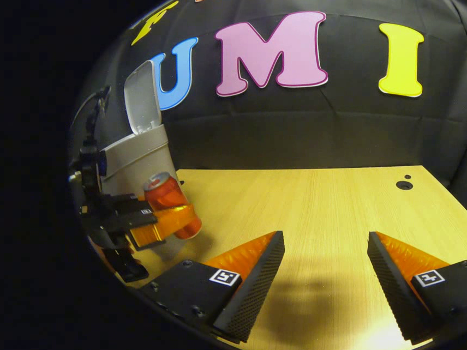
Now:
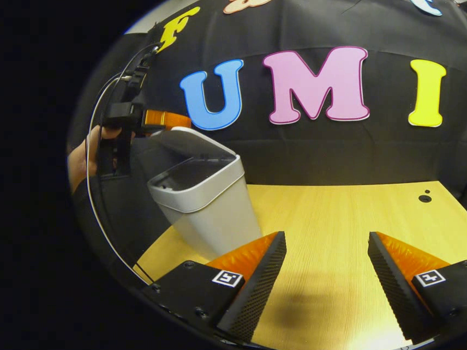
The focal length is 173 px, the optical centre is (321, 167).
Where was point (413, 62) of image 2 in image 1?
[382, 25]
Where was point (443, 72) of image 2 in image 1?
[420, 38]
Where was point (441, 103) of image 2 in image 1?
[420, 71]
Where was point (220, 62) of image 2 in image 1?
[179, 42]
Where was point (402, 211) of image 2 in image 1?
[378, 200]
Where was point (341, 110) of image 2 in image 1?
[293, 75]
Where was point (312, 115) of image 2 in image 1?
[261, 83]
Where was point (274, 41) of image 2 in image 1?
[230, 16]
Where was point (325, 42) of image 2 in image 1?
[281, 10]
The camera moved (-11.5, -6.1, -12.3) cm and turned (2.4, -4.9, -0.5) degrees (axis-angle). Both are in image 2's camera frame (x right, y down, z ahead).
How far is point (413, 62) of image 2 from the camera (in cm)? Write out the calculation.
In image 1: (382, 25)
Lens distortion: too large to triangulate
Estimated depth ≈ 48.8 cm
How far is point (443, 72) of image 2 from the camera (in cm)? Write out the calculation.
In image 1: (420, 38)
Lens distortion: too large to triangulate
Estimated depth ≈ 48.6 cm
